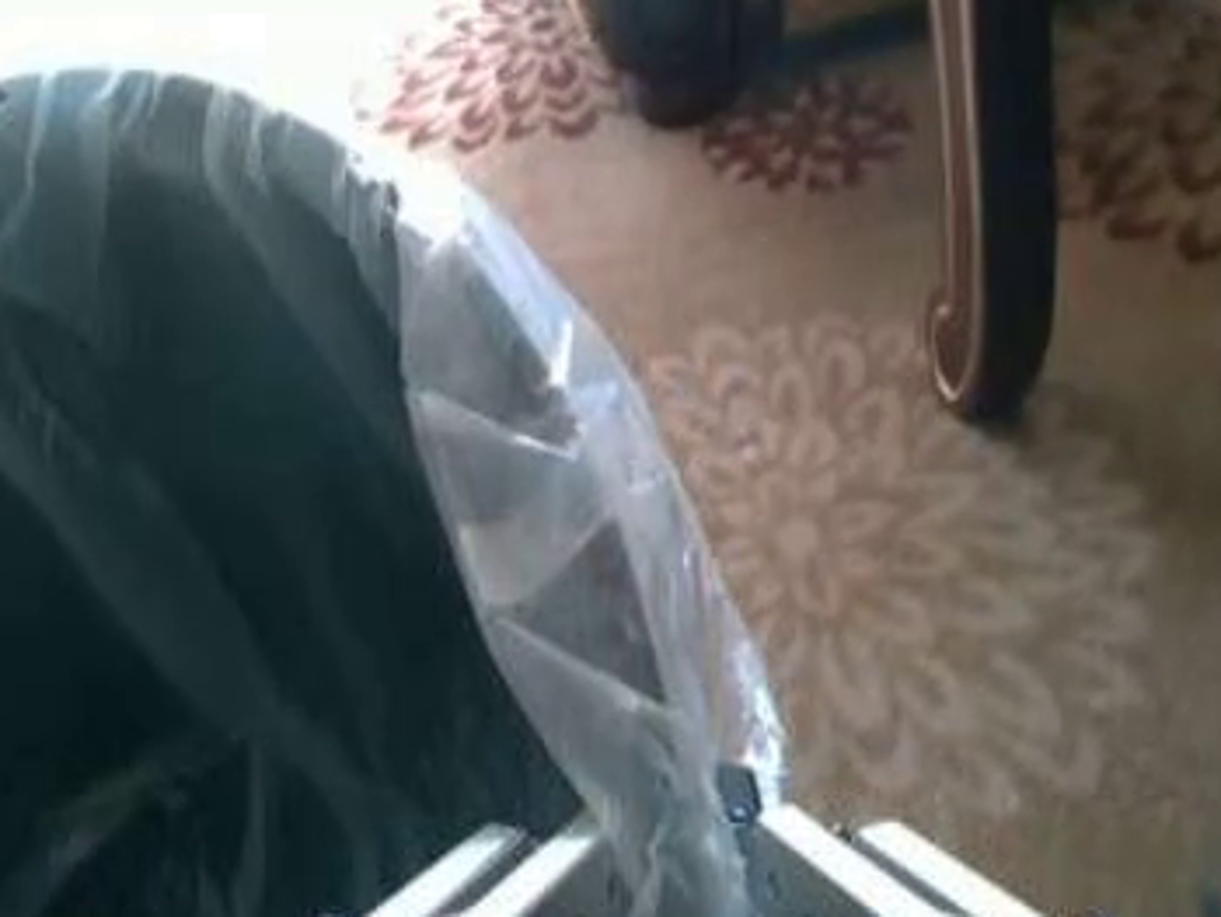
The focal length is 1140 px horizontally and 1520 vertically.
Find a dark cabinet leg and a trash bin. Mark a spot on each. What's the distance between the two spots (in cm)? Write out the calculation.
Dark cabinet leg: at (985, 319), depth ≈ 75.3 cm
Trash bin: at (99, 517), depth ≈ 21.6 cm
Gap in the image plane ≈ 35.2 cm
Depth gap = 75.3 - 21.6 = 53.7 cm
Total distance = √(gap in the image plane² + depth gap²) = √(35.2² + 53.7²) = 64.2 cm
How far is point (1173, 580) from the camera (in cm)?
67.9
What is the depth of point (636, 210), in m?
1.10
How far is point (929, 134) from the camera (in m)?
1.11
